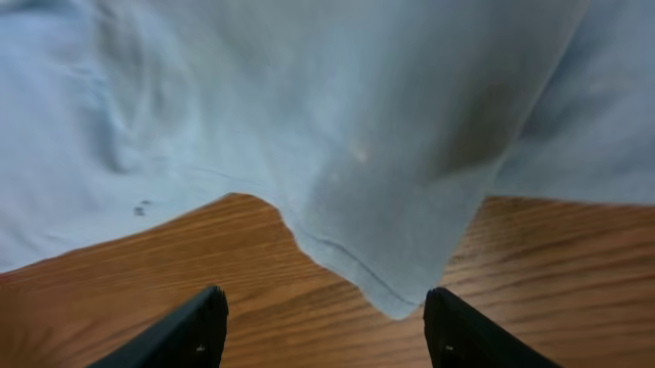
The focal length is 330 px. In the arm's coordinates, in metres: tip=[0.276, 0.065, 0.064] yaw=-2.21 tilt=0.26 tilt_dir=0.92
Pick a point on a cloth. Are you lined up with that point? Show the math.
Cloth: at (372, 111)
Spot straight below the gripper: (366, 190)
Error right in the image ≈ 0.000 m
Error up in the image ≈ 0.039 m
Image right, in the arm's axes = (cos(yaw), sin(yaw)) = (cos(-2.21), sin(-2.21)) = (-0.597, -0.803)
Image up, in the arm's axes = (-sin(yaw), cos(yaw)) = (0.803, -0.597)
Move = error right × image right + error up × image up = 0.000 × (-0.597, -0.803) + 0.039 × (0.803, -0.597) = (0.031, -0.023) m
New position = tip + move = (0.276, 0.065) + (0.031, -0.023) = (0.307, 0.042) m
Length of the move = √(0.031² + (-0.023)²) = 0.039 m
Lined up (within 0.02 m)? 0.039 ≥ 0.02, so no
